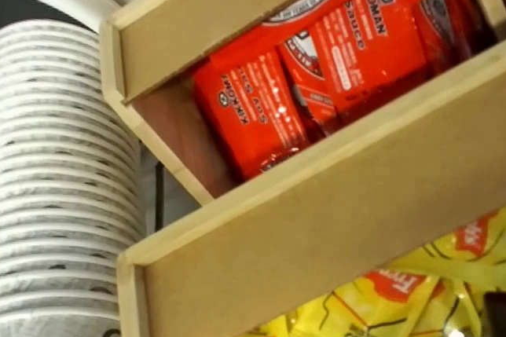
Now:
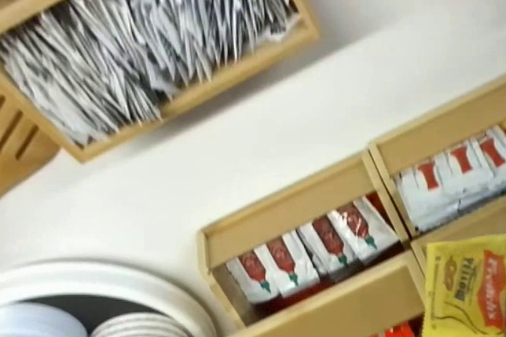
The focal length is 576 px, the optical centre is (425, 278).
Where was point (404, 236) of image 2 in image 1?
out of view
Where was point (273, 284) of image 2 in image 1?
out of view
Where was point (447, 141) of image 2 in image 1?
out of view
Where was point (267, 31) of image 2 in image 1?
out of view
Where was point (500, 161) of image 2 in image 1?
out of view
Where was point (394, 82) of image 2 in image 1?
out of view
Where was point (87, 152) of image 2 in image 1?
out of view
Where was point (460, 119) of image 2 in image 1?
out of view
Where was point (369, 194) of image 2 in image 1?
out of view
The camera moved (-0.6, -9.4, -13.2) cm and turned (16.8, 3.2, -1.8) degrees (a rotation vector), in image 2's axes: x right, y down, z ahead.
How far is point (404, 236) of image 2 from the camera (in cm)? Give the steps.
In image 1: out of view, so can't triangulate
Estimated depth ~ 49.0 cm
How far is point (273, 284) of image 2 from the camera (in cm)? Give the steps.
In image 1: out of view, so can't triangulate
Estimated depth ~ 52.5 cm
